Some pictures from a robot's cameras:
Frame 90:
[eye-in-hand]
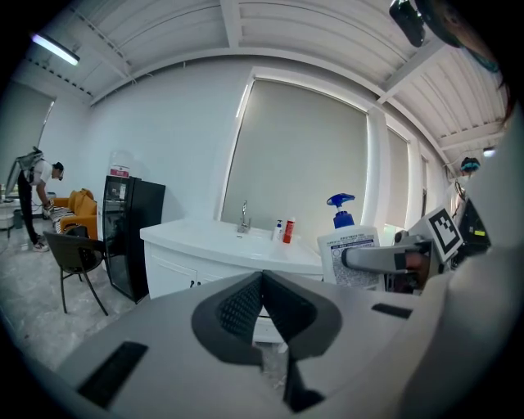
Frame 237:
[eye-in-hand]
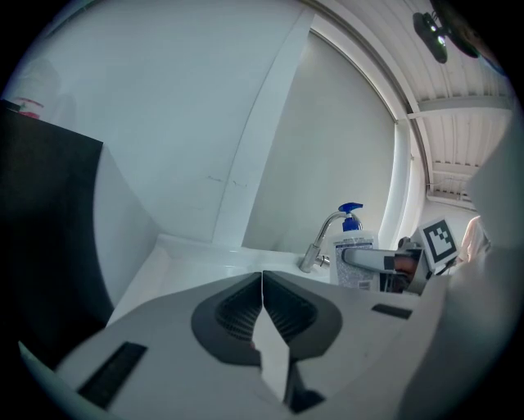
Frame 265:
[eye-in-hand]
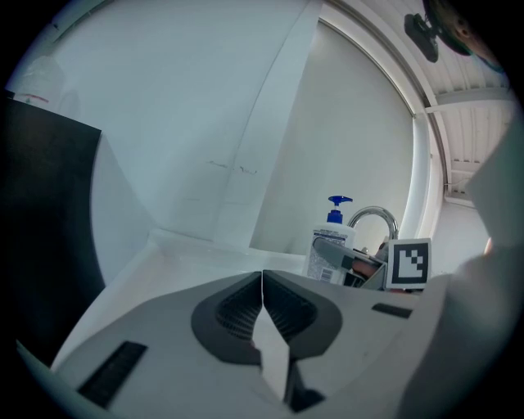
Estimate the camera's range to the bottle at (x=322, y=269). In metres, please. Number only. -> 0.195
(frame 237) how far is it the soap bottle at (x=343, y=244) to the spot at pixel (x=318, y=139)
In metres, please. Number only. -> 0.638
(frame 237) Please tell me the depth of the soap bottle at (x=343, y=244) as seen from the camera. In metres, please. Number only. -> 0.180
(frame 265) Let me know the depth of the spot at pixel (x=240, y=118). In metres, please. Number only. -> 0.255
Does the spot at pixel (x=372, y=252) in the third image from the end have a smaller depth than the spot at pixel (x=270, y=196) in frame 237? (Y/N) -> Y
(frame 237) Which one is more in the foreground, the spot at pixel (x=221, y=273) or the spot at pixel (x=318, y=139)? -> spot at pixel (x=221, y=273)
